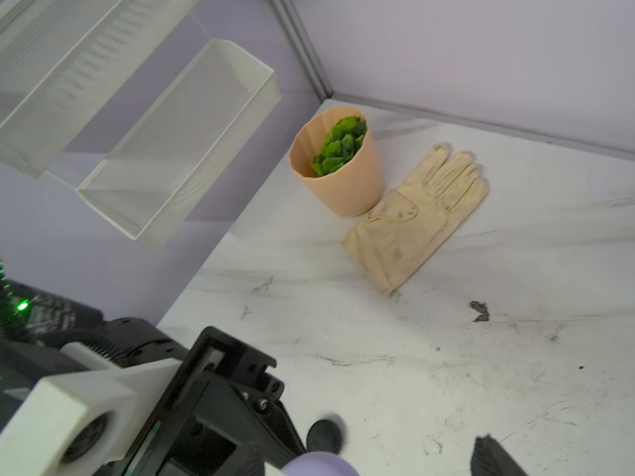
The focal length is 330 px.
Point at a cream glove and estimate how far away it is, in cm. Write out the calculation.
Pixel: (419, 214)
Edges: (363, 271), (472, 160)
Size in the image = sqrt((472 - 363)^2 + (271 - 160)^2) = 156 px
Real size: about 24.2 cm
Distance from the camera = focal length * real size / size in the image = 330 * 24.2 / 156 = 51.2 cm
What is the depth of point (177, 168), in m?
0.584
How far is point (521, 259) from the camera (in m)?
0.441
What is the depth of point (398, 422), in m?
0.412
